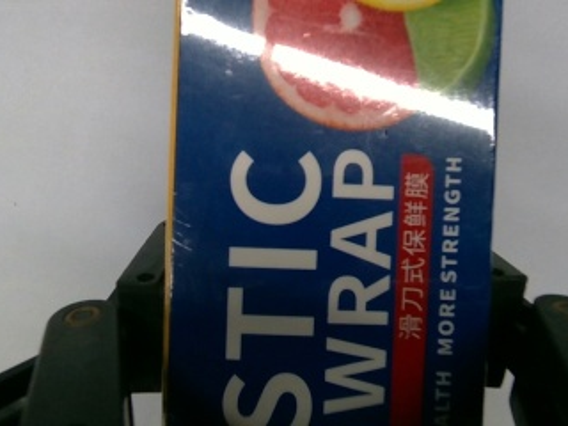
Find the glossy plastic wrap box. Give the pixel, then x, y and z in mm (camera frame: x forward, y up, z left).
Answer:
(336,222), at (56, -1, -7)

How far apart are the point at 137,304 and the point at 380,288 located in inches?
1.55

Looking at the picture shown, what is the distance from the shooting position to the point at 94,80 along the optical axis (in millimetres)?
111

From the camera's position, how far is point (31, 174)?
110mm

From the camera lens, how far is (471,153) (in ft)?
0.186

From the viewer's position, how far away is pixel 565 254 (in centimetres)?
12.5

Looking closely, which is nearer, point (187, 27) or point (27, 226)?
point (187, 27)

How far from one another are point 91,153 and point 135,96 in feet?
0.070

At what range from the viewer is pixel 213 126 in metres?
0.055

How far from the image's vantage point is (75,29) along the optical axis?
0.361ft

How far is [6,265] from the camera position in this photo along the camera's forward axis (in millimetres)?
110

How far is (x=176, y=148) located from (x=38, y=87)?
83 mm

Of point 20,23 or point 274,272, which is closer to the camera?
point 274,272

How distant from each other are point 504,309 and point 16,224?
0.125 metres

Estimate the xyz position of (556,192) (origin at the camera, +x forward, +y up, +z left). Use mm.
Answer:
(124, 6, -85)

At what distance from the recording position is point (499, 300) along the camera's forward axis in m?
0.069

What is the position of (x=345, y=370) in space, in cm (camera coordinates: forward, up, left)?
(5.6, -2.3, -0.9)
